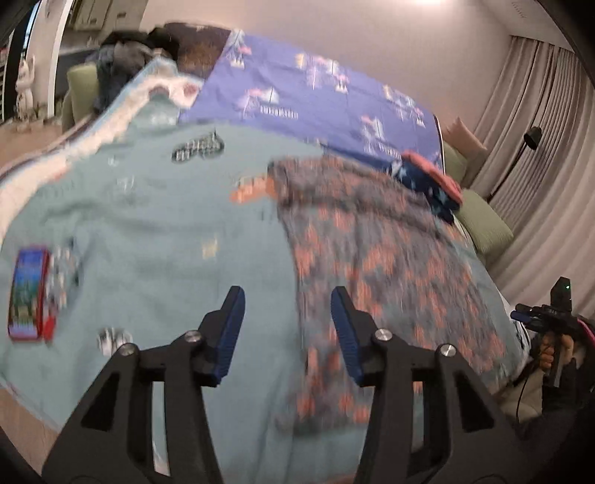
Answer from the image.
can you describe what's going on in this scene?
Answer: a robot gripper with two dark fingers is held over a bed in a bedroom. some fabric is spread out on the bed along with a few small items, and there are curtains on the right. another handheld device is visible at the right edge with a hand near it.
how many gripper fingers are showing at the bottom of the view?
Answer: two fingers
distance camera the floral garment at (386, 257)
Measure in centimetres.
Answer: Approx. 31.5 centimetres
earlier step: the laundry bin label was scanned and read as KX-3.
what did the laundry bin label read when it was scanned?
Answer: the laundry bin label read KX-3.
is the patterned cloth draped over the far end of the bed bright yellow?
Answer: no, the cloth at the far end is purple-blue with a pale pattern.
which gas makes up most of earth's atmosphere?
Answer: nitrogen
